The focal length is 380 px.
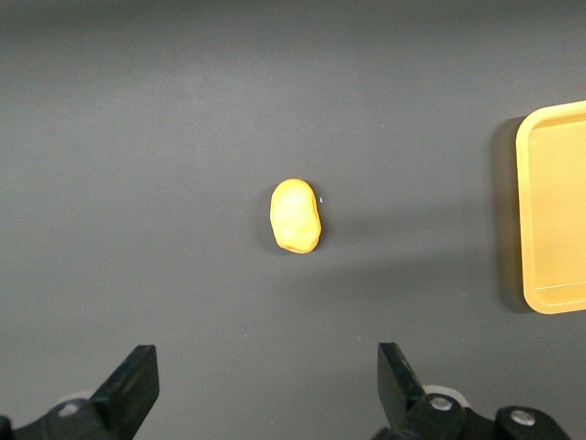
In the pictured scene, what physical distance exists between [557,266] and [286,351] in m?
0.383

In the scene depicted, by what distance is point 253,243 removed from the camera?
50.7cm

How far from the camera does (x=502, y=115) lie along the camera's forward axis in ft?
1.543

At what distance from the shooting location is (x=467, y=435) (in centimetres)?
9.8

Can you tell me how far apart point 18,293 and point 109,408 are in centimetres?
53.1

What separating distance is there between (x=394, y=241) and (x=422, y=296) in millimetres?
87

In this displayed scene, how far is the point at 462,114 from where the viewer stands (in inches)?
18.57

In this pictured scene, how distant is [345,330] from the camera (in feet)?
1.721

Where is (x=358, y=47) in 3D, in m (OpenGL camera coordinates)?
(0.080, 0.210, -0.461)

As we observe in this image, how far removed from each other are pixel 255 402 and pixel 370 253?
0.276 meters

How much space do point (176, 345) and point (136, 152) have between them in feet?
0.896

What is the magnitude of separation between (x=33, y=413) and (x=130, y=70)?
1.703 ft

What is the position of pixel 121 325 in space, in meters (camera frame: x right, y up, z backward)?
(-0.244, -0.150, -0.531)

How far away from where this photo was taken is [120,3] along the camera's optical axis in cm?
45.9

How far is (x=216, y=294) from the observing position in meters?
0.520

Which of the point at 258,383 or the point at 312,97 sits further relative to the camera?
the point at 258,383

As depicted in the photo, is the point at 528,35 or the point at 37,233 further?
the point at 37,233

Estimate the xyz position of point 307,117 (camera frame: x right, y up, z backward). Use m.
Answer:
(0.018, 0.129, -0.477)

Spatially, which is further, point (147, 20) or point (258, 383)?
point (258, 383)

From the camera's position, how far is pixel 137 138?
0.486 metres

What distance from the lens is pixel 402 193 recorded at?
1.609 feet
